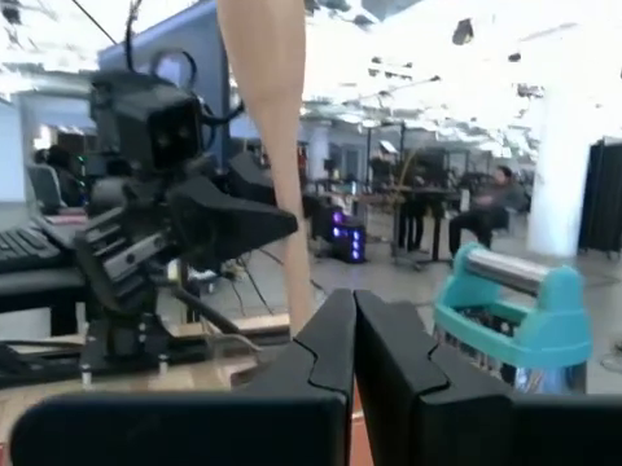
Measured from the camera, the spot at column 314, row 253 is 5.3 m away.
From the viewpoint of this photo, the spot at column 13, row 161 is 4.8 m away.
When the spot at column 325, row 246 and the spot at column 128, row 276 are compared by distance to the camera, the closer is the spot at column 128, row 276.
When the spot at column 369, row 203 and the spot at column 139, row 113 are compared by camera distance, the farther is the spot at column 369, row 203.
Relative to the camera, the spot at column 526, row 253 sits at a depth of 5.6 m.
distance from the spot at column 139, row 113 to the spot at column 369, row 203 is roughly 5.3 m
